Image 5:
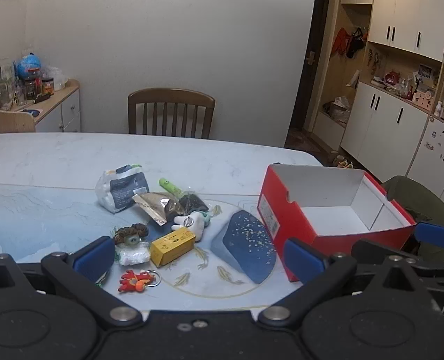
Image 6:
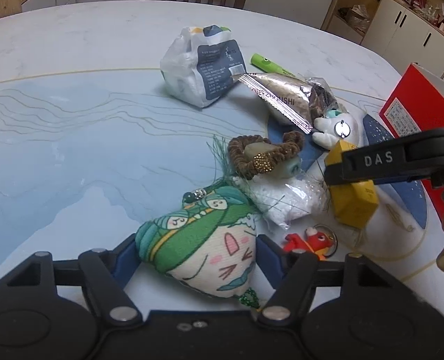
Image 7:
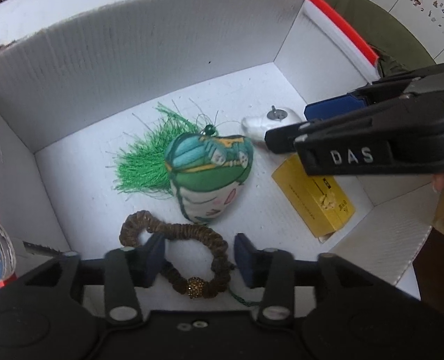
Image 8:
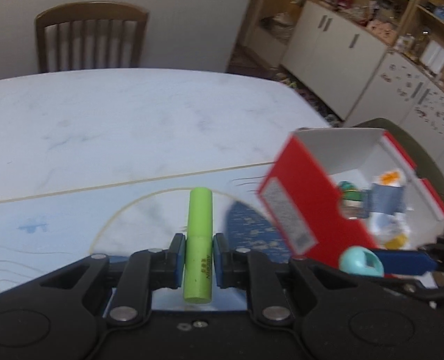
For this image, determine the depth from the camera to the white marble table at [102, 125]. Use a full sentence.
The distance from the camera to the white marble table at [102, 125] is 35.6 centimetres.

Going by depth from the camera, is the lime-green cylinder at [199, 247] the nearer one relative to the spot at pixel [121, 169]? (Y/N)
Y.

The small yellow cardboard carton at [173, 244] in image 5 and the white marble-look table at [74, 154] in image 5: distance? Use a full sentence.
The distance separating the small yellow cardboard carton at [173, 244] in image 5 and the white marble-look table at [74, 154] in image 5 is roughly 44.8 centimetres.

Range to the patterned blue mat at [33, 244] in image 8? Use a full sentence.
The patterned blue mat at [33, 244] in image 8 appears at a camera distance of 21.3 centimetres.

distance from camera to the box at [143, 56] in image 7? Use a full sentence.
The box at [143, 56] in image 7 sits 17.4 centimetres from the camera.

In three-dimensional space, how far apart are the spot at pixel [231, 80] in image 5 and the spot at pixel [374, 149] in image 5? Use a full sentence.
As the crow flies, the spot at pixel [231, 80] in image 5 to the spot at pixel [374, 149] in image 5 is 170.9 centimetres.

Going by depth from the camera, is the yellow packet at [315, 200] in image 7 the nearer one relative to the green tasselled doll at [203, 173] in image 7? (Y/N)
N.

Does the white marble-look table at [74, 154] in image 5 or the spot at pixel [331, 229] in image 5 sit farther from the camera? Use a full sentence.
Of the two, the white marble-look table at [74, 154] in image 5 and the spot at pixel [331, 229] in image 5, the farther is the white marble-look table at [74, 154] in image 5.

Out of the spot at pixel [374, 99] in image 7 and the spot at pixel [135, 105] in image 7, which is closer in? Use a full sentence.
Between the spot at pixel [135, 105] in image 7 and the spot at pixel [374, 99] in image 7, the nearer to the camera turns out to be the spot at pixel [374, 99] in image 7.

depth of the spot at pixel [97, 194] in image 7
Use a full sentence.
The spot at pixel [97, 194] in image 7 sits 18.6 centimetres from the camera.

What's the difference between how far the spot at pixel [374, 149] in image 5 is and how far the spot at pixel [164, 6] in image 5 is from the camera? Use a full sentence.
Measured from the camera, the spot at pixel [374, 149] in image 5 sits behind the spot at pixel [164, 6] in image 5 by 115.1 centimetres.

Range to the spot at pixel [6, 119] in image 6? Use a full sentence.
The depth of the spot at pixel [6, 119] in image 6 is 19.7 centimetres.

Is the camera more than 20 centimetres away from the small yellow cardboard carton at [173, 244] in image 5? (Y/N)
Y.

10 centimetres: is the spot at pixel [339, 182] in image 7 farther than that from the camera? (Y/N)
Y.

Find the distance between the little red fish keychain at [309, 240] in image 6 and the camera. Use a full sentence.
Measured from the camera, the little red fish keychain at [309, 240] in image 6 is 18.8 centimetres away.

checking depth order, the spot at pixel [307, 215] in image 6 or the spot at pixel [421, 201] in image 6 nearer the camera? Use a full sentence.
Looking at the spot at pixel [307, 215] in image 6 and the spot at pixel [421, 201] in image 6, the camera sits closer to the spot at pixel [307, 215] in image 6.

